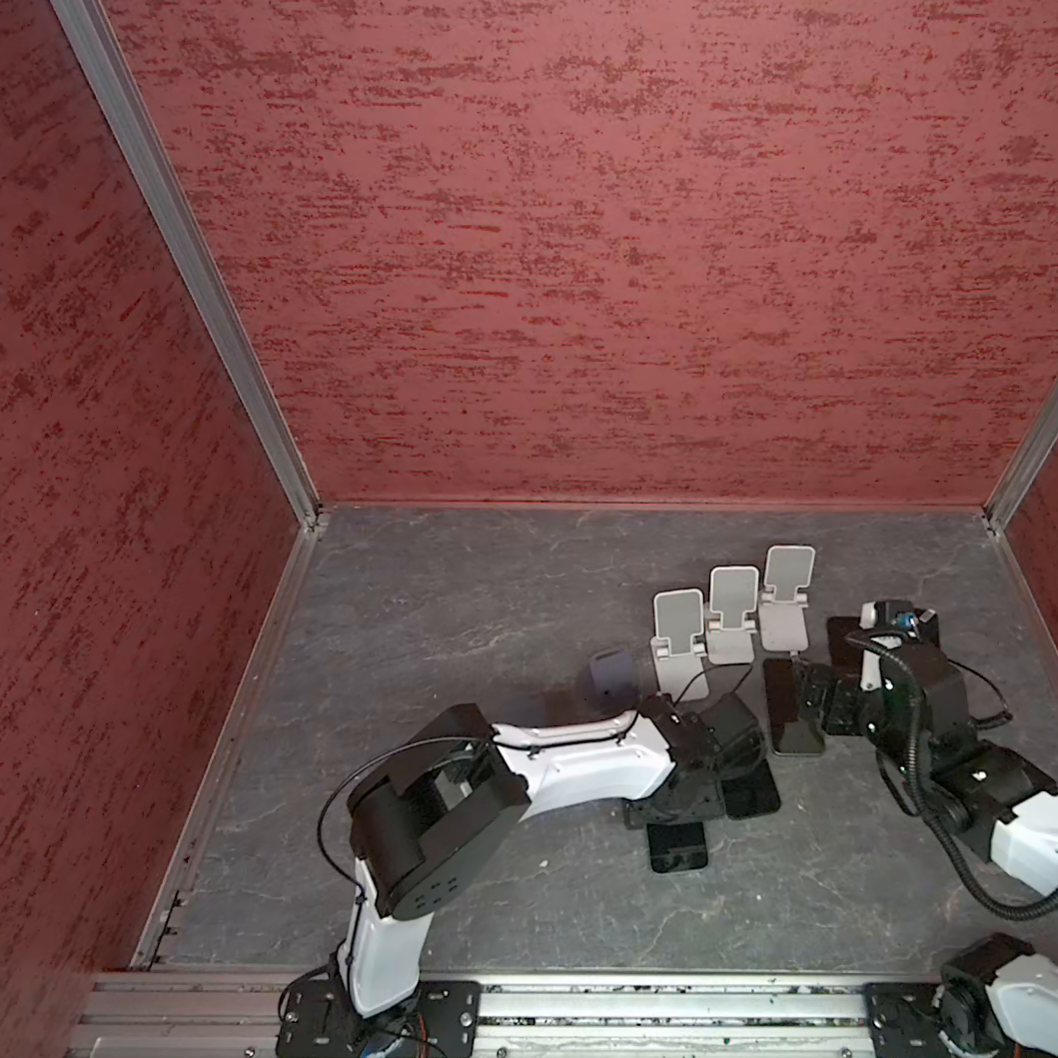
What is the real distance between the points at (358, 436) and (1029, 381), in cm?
103.5
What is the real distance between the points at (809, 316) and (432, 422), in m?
0.581
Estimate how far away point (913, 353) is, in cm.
103.0
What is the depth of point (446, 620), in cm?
109.0
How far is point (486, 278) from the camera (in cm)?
94.3
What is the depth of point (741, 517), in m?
1.227
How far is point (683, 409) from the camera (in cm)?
110.5
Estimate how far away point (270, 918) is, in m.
0.826
